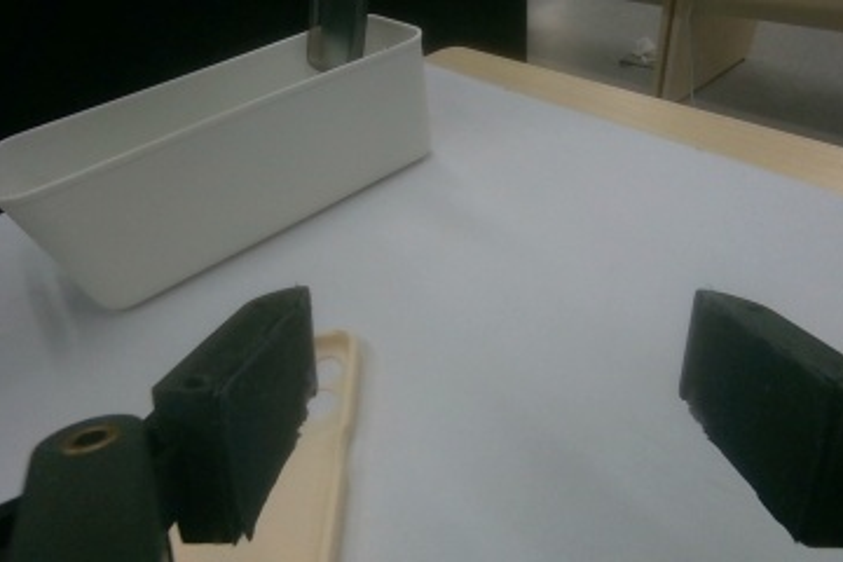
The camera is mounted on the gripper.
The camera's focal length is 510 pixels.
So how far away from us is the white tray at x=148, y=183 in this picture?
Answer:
29.2cm
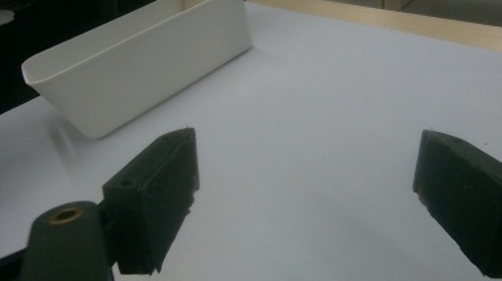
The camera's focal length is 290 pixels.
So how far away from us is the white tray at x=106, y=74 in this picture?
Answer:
32.3cm
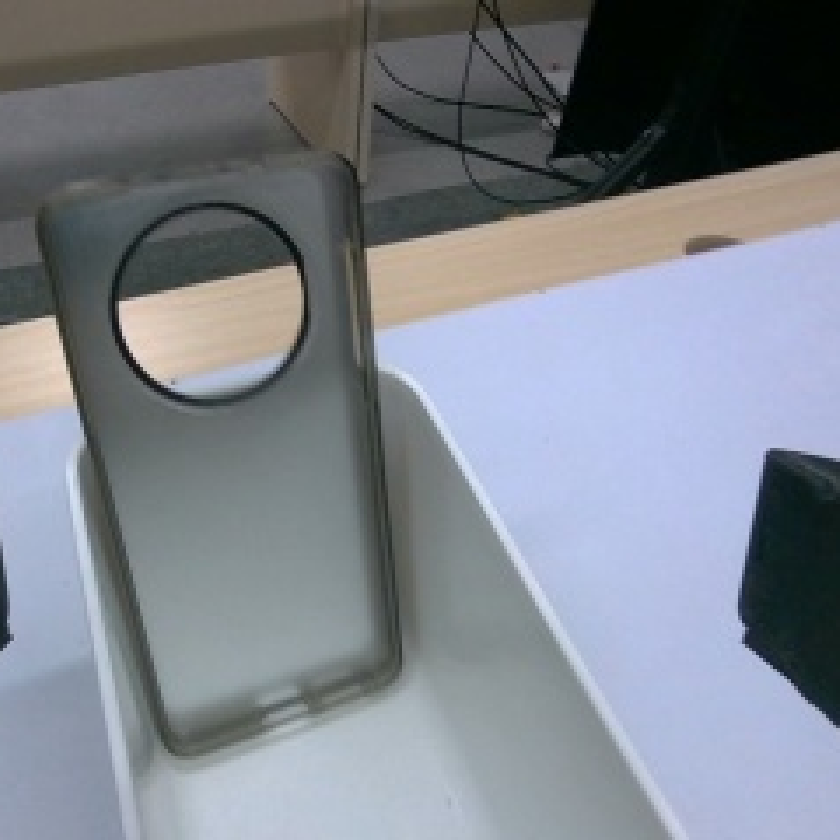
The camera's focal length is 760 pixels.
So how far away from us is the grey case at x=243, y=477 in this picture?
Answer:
21.1cm
